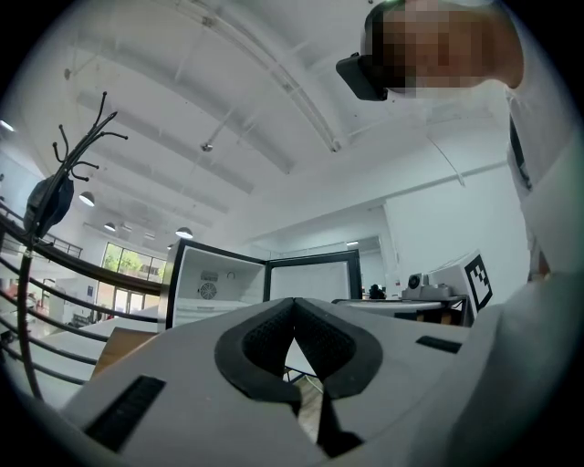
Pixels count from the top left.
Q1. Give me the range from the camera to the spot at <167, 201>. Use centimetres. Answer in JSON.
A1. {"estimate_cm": 425}

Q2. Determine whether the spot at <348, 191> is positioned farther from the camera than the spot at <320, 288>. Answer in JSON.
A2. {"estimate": true}

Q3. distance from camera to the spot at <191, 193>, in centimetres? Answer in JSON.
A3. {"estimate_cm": 427}

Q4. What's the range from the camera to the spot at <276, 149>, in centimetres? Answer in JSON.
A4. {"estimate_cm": 334}

